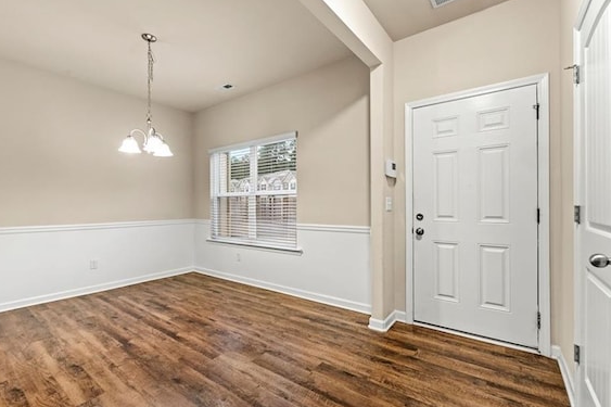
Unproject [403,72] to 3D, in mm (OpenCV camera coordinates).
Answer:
(949, -1280, 2939)

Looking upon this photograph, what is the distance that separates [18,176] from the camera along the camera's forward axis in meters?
3.42

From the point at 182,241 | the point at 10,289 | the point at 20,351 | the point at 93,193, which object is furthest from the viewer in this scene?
the point at 182,241

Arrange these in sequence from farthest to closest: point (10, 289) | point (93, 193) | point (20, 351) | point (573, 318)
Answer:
1. point (93, 193)
2. point (10, 289)
3. point (20, 351)
4. point (573, 318)

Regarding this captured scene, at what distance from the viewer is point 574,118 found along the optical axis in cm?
173

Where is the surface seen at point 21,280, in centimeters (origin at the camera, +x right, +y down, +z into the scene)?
(-328, 89, 339)

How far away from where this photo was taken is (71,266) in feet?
12.4

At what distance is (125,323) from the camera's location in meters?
2.92

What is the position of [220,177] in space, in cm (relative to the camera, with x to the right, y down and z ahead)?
(-138, -42, 485)

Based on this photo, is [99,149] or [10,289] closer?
[10,289]

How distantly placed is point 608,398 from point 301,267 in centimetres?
279

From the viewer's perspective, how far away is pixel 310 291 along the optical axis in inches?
142

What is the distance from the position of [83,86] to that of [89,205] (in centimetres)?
157

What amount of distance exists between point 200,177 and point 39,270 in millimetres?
2451

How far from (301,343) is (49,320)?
262cm

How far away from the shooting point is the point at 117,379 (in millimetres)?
1995

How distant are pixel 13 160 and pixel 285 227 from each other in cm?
324

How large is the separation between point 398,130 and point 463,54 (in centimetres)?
81

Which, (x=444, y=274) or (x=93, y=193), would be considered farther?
(x=93, y=193)

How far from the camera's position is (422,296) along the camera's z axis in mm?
2820

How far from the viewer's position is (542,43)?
91.0 inches

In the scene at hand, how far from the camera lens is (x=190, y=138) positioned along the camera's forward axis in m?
5.18

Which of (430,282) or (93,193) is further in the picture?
(93,193)
